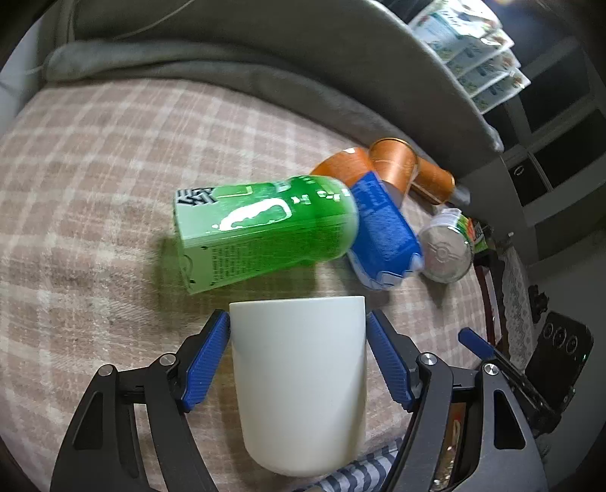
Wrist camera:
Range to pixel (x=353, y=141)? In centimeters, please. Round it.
About 32 centimeters.
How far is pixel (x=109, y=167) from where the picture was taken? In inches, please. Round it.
Depth: 5 inches.
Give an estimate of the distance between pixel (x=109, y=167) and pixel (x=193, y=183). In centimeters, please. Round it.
Around 8 centimeters.
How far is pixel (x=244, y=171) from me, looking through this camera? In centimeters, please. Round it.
20 centimeters.
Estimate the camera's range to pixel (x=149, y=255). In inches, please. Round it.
The camera is 5 inches from pixel (x=149, y=255).
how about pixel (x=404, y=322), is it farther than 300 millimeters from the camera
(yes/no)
No.
